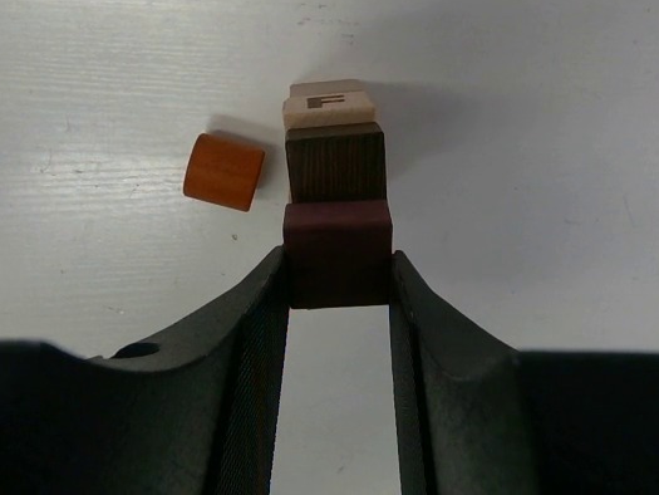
Q: Can you tell me whether the dark brown block near (335, 160) is more than 6.6 cm from the gripper's fingertips in a straight line? Reply YES or NO.
A: NO.
Q: vertically in the picture, does the tan lettered block near (329, 103) go down or up to reach the maroon block near (338, 251)?
A: down
